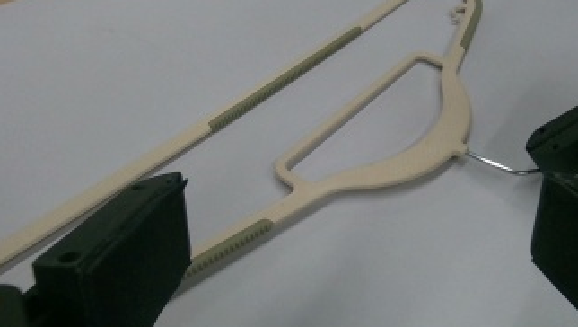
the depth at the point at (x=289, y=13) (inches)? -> about 12.7 inches
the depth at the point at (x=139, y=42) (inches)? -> about 11.6 inches
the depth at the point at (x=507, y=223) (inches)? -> about 7.2 inches
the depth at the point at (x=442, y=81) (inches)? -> about 10.0 inches
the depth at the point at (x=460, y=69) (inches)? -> about 10.6 inches
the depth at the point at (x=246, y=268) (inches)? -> about 6.7 inches
